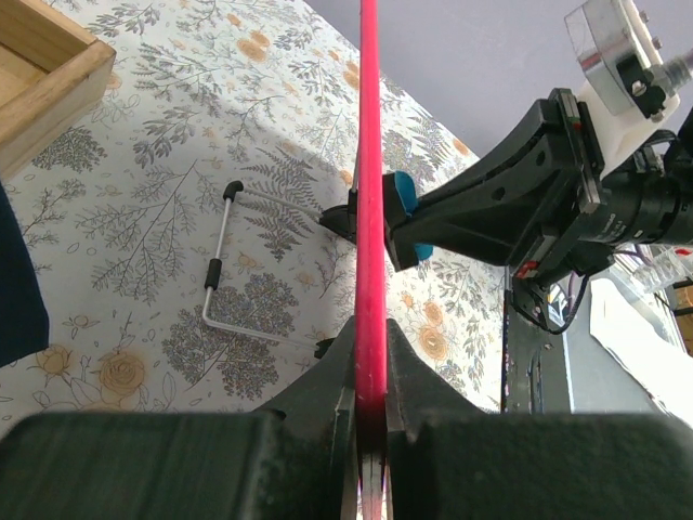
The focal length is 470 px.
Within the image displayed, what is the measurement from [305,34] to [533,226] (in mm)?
584

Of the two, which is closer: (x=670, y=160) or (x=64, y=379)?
(x=670, y=160)

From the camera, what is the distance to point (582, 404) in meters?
0.61

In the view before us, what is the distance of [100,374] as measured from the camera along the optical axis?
30.4 cm

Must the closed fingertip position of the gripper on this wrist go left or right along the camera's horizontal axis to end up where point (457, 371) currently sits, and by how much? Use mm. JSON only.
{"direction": "right", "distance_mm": 113}

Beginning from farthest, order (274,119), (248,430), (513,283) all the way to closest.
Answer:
1. (513,283)
2. (274,119)
3. (248,430)

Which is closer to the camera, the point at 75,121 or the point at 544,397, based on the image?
the point at 75,121

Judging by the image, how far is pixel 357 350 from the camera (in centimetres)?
9.7

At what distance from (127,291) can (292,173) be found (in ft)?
0.77

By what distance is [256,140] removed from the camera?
1.696 ft

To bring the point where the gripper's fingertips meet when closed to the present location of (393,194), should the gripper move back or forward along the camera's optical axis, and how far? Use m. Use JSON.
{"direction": "forward", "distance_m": 0.141}

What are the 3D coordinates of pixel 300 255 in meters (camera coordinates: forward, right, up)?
(0.461, -0.044, 0.005)

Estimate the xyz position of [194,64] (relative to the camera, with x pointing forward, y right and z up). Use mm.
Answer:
(526, -167, 216)

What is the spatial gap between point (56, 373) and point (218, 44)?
43.1 cm

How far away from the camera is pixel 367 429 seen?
0.09 metres

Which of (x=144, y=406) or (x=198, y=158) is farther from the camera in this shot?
(x=198, y=158)

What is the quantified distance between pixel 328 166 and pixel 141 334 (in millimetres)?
313

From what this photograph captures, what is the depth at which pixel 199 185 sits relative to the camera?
43.5 cm

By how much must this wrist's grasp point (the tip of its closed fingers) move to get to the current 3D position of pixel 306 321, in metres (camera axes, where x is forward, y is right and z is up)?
(0.273, -0.044, -0.034)

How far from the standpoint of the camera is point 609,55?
0.19m

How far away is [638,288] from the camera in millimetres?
990

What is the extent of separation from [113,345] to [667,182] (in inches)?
14.09

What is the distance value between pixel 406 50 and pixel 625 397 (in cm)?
69.9

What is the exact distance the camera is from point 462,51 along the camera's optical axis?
0.82 meters

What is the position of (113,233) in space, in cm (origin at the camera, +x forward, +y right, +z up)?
(36.2, -17.4, 2.0)

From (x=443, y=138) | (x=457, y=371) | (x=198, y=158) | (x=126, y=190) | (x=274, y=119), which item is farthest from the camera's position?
(x=443, y=138)

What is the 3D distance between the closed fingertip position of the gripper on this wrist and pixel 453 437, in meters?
0.12
